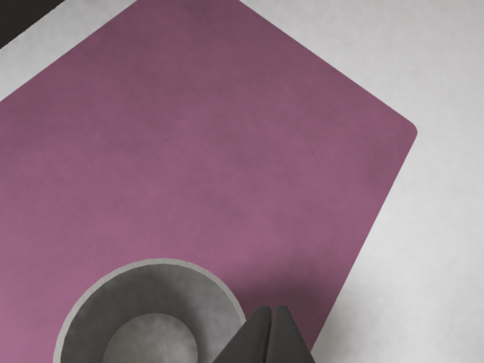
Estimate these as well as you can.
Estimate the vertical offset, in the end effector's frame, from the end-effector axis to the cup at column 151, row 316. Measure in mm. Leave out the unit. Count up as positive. -57
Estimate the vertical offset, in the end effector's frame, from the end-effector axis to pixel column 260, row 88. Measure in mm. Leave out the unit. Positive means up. 103
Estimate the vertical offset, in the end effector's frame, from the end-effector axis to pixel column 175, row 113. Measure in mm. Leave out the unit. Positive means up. 78
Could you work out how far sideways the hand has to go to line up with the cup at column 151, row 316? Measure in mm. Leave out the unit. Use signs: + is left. 88
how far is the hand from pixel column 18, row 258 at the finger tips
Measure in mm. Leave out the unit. 211
